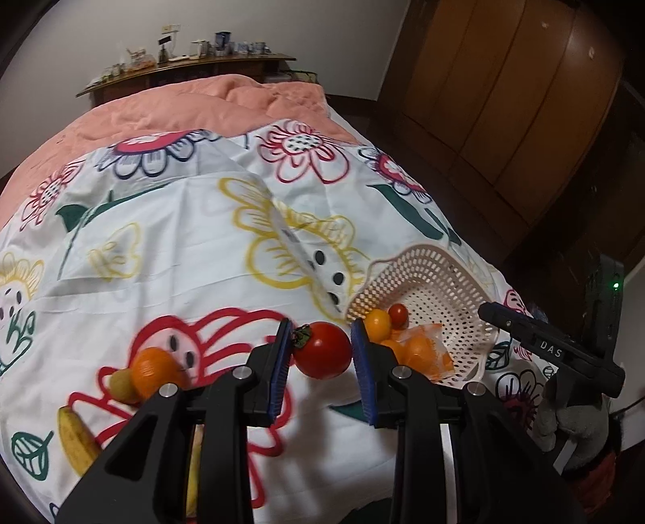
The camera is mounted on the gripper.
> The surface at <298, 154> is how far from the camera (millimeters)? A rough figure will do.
414 mm
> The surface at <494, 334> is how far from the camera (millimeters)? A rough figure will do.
230 mm
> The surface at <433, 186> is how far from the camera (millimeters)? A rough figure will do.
1862 mm
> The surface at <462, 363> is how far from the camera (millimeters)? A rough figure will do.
247 mm
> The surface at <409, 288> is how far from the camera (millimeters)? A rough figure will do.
332 mm
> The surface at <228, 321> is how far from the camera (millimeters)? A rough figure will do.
166 mm
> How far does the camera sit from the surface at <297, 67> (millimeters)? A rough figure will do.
2130 mm
